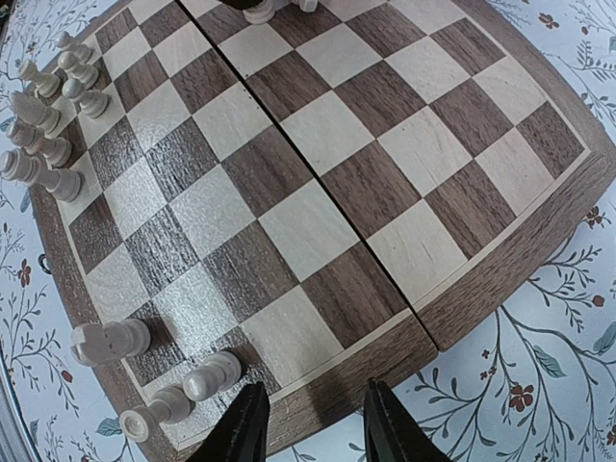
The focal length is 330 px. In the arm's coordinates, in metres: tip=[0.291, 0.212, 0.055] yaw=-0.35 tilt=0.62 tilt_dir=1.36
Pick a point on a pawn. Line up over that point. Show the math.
Pawn: at (92, 101)
Where the gripper would land: (319, 376)
Error right in the picture ≈ -0.117 m
Error up in the picture ≈ 0.131 m
Picture right, in the arm's axes = (cos(yaw), sin(yaw)) = (cos(-0.35), sin(-0.35)) = (0.939, -0.343)
Picture up, in the arm's axes = (-sin(yaw), cos(yaw)) = (0.343, 0.939)
Move = error right × picture right + error up × picture up = -0.117 × (0.939, -0.343) + 0.131 × (0.343, 0.939) = (-0.065, 0.163) m
New position = tip + move = (0.291, 0.212) + (-0.065, 0.163) = (0.226, 0.375) m
Distance to move = √((-0.065)² + 0.163²) = 0.175 m
Lined up before moving (within 0.02 m)? 0.175 ≥ 0.02, so no
